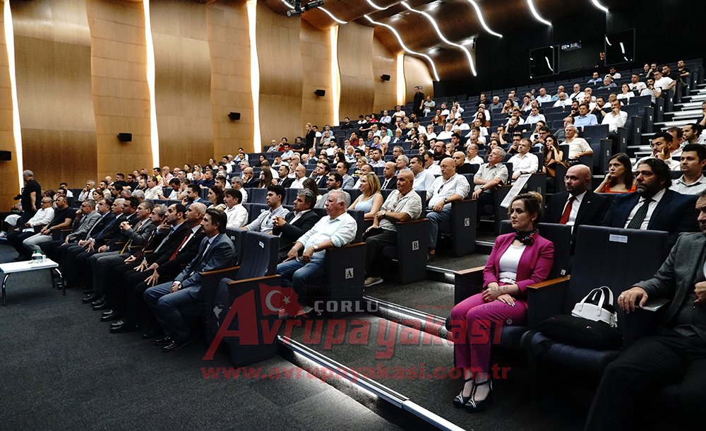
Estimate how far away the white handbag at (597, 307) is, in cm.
170.8
